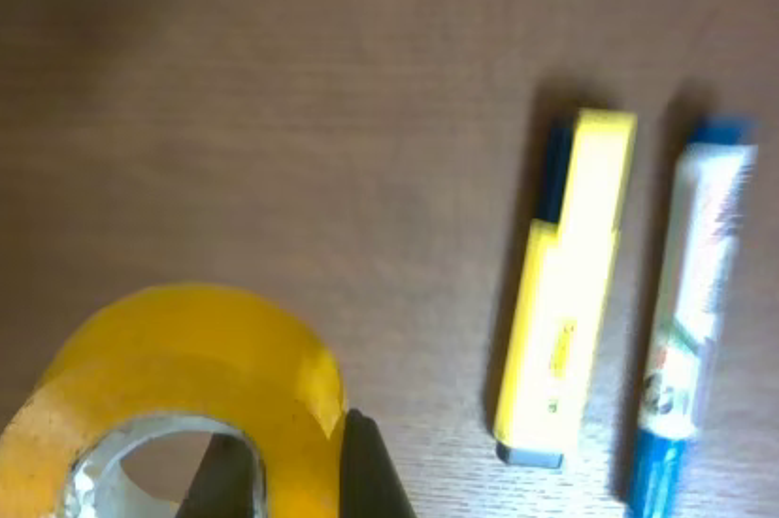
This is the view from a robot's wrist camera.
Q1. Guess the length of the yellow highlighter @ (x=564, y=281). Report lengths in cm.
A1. 12 centimetres.

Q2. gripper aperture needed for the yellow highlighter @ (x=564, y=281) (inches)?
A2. 1 inch.

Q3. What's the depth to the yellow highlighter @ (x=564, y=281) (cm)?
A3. 19 centimetres.

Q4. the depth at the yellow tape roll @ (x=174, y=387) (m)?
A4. 0.09 metres.

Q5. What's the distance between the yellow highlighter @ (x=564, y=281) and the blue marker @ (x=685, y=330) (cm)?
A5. 4 centimetres.

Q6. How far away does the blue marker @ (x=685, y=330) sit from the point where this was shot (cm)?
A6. 19 centimetres.

